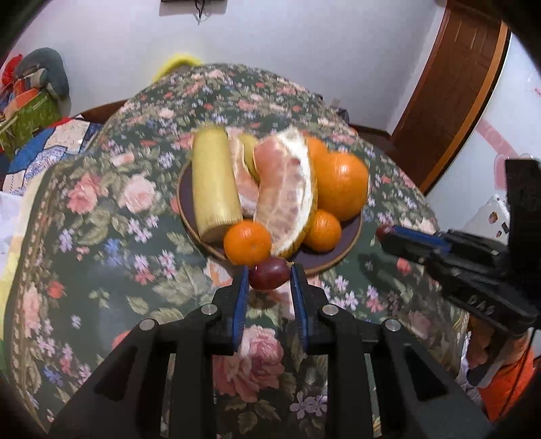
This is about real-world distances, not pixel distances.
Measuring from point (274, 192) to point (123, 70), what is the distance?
1.482 meters

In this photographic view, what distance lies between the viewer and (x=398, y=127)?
71.58 inches

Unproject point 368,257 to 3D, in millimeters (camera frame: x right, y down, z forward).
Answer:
(98, 39, 192)

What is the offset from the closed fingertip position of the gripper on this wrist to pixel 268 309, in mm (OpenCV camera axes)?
(-2, 33, 14)

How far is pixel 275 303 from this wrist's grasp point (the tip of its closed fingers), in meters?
0.035

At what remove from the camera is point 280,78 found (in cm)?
55.2

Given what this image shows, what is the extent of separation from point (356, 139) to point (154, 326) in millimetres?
420

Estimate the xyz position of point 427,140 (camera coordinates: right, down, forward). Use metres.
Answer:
(1.510, -0.747, 1.495)

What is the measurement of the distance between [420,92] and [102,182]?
2.416 meters

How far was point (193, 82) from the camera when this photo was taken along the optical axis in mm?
429

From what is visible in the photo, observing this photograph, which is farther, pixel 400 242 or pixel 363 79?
pixel 363 79

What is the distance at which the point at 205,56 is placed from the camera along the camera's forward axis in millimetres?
991

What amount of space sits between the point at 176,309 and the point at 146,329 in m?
0.075

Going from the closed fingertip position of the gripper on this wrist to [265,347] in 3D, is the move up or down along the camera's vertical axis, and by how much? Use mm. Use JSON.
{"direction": "down", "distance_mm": 54}

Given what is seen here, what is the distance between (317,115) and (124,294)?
1.522 feet

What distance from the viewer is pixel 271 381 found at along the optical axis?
4.18 inches

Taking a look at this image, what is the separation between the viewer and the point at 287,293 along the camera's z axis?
0.509 feet

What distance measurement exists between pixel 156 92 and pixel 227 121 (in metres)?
0.288

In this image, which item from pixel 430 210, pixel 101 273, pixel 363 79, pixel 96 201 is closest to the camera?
pixel 101 273

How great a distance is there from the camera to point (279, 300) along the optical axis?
15.0 centimetres

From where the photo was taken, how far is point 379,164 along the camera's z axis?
33.2 cm

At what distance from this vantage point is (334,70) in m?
1.303

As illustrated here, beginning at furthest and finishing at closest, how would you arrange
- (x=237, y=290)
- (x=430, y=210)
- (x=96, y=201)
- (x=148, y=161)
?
(x=430, y=210)
(x=148, y=161)
(x=96, y=201)
(x=237, y=290)

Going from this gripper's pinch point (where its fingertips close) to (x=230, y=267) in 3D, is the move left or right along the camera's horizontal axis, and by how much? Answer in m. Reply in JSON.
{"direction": "left", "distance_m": 0.033}

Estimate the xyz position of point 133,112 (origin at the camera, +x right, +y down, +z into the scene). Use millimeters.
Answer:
(-339, -258, 380)

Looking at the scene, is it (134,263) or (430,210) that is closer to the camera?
(134,263)

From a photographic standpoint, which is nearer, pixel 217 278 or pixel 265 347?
pixel 265 347
